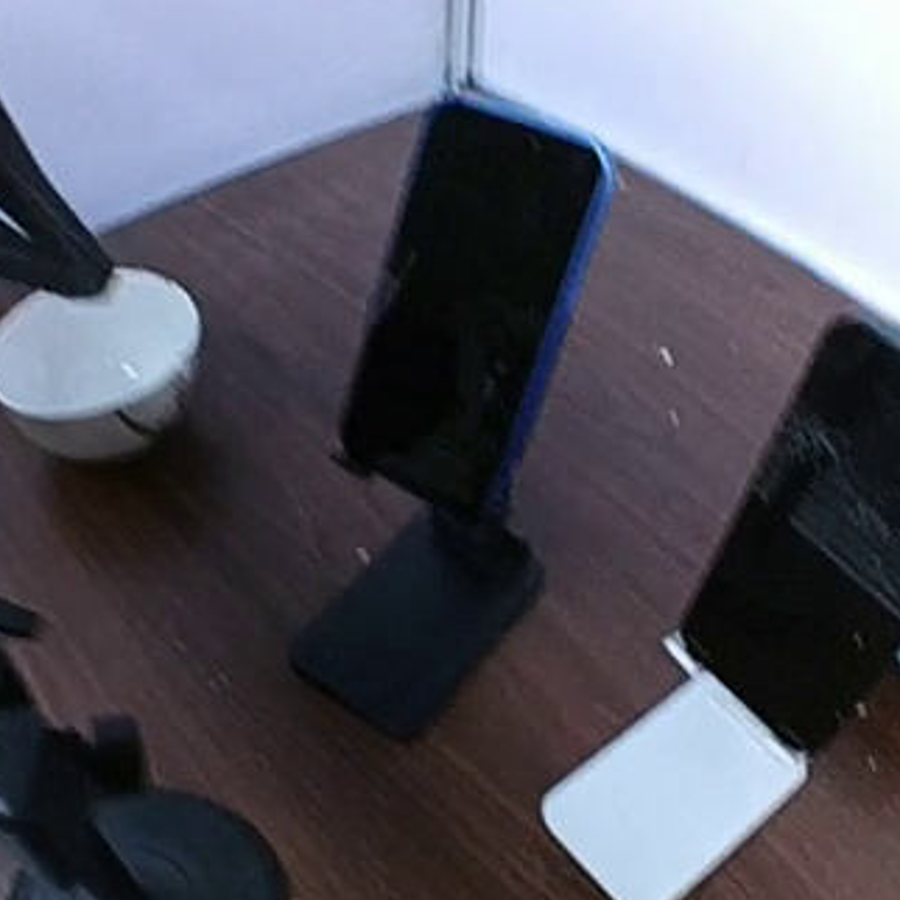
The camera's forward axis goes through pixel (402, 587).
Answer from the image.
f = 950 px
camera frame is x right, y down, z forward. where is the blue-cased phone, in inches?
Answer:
(1.3, -5.0, 11.6)
